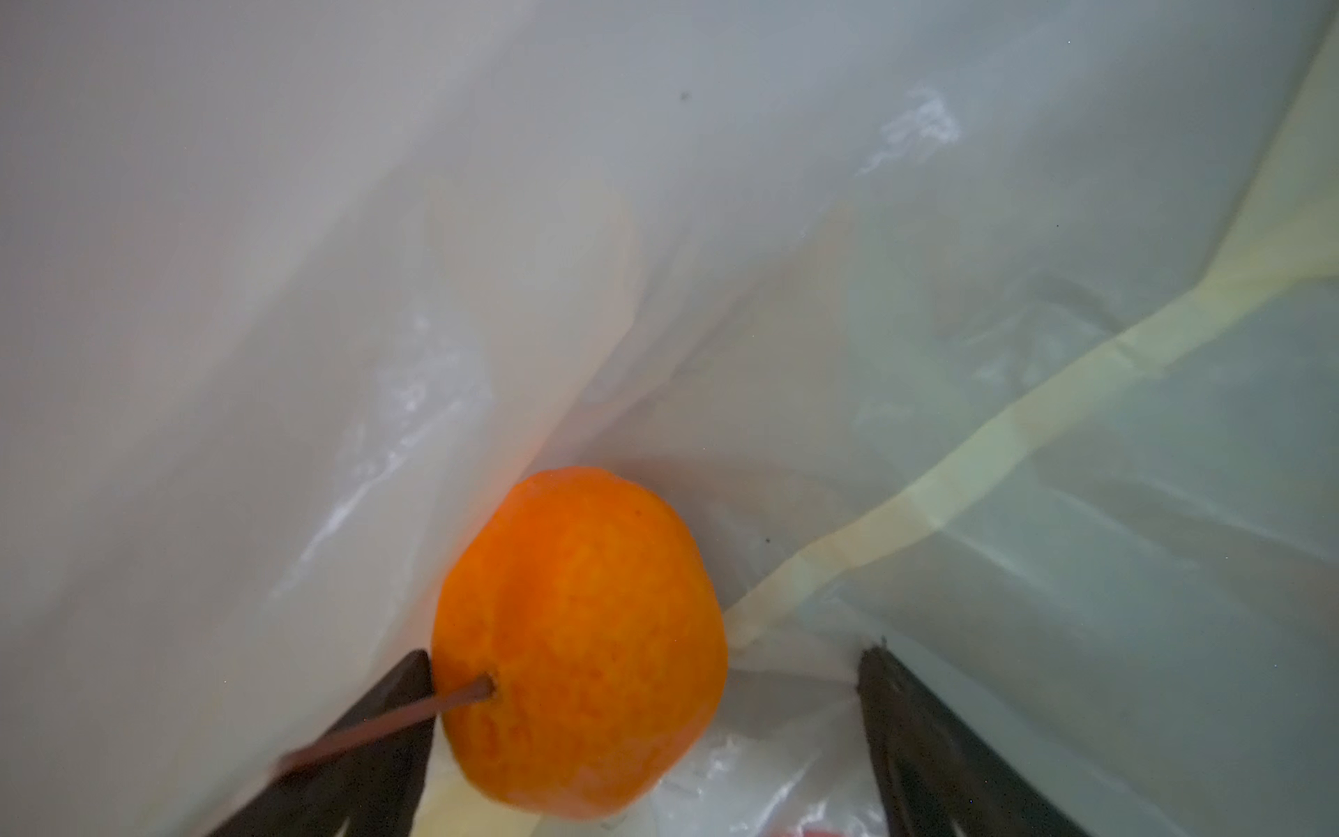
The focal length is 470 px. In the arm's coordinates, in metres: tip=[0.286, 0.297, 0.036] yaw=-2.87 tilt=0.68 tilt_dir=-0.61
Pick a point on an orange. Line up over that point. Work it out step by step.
Orange: at (579, 637)
Where the gripper would land: (650, 673)
Offset right in the image: about -0.003 m
Offset up in the image: about 0.013 m
Image right, in the arm's axes = (cos(yaw), sin(yaw)) = (cos(-2.87), sin(-2.87)) = (-0.963, -0.268)
Image up, in the arm's axes = (-sin(yaw), cos(yaw)) = (0.268, -0.963)
Move = offset right * image right + offset up * image up = -0.003 * (-0.963, -0.268) + 0.013 * (0.268, -0.963) = (0.006, -0.012) m
Goal = tip + move = (0.286, 0.297) + (0.006, -0.012) = (0.292, 0.285) m
Distance to move = sqrt(0.006^2 + (-0.012)^2) = 0.013 m
Lined up already (within 0.02 m)? 0.013 < 0.02, so yes
